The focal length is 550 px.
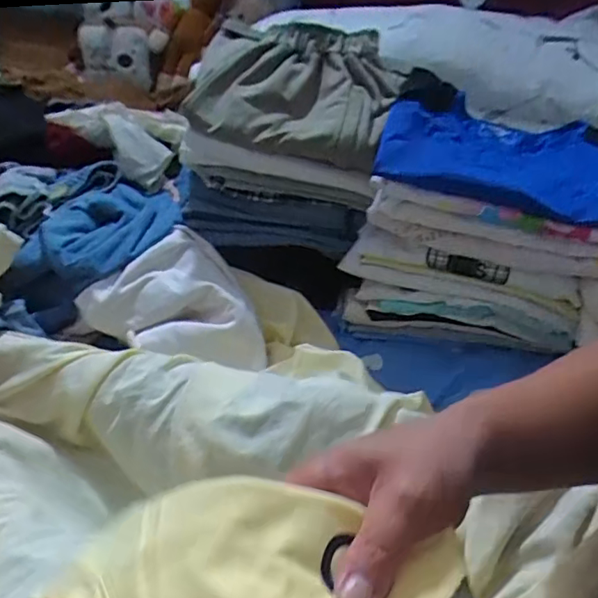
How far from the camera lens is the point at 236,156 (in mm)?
660

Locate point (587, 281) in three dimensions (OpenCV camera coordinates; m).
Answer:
(0.305, -0.019, 0.578)

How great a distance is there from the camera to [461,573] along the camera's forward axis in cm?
24.0

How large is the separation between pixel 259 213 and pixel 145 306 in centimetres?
19.2

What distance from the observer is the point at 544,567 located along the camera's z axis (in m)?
0.379

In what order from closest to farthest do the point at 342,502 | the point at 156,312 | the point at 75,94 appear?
the point at 342,502
the point at 156,312
the point at 75,94

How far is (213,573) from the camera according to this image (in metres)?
0.231

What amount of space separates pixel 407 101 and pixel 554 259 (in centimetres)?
25.7

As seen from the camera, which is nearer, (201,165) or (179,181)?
(201,165)

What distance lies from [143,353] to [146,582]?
0.358 meters

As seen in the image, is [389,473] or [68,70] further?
[68,70]

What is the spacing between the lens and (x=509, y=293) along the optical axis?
0.628m

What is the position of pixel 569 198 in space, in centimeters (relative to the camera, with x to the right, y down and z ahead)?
(28.2, -10.5, 57.0)

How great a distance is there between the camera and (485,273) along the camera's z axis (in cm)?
61.8

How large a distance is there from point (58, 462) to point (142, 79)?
923 millimetres

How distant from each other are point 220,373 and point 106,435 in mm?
126

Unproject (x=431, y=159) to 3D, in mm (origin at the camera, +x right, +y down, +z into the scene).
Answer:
(160, -168, 661)

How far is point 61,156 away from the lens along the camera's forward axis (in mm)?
880

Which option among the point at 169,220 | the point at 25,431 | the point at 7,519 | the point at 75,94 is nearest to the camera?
the point at 7,519

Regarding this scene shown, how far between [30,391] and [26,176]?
1.025 ft

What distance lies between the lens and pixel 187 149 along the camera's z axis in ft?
2.180

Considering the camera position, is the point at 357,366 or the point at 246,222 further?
the point at 246,222

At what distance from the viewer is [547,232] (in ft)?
1.831
